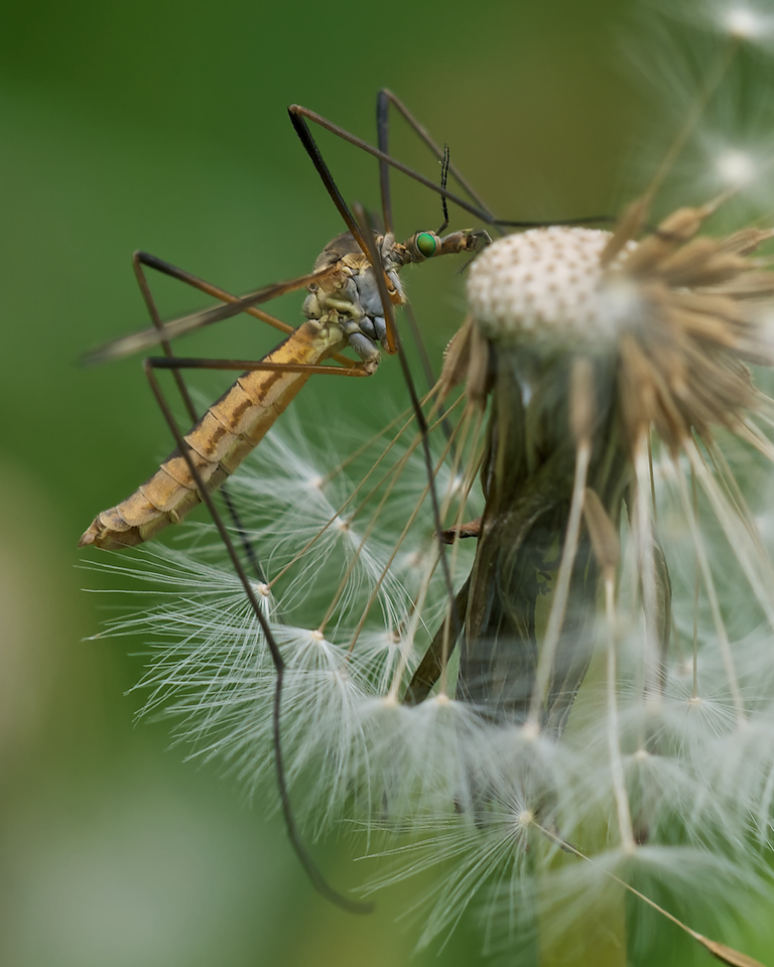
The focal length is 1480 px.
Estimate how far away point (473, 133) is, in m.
0.07
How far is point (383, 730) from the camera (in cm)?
4.1
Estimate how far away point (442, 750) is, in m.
0.04
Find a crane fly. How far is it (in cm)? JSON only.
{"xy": [286, 369], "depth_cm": 5.1}
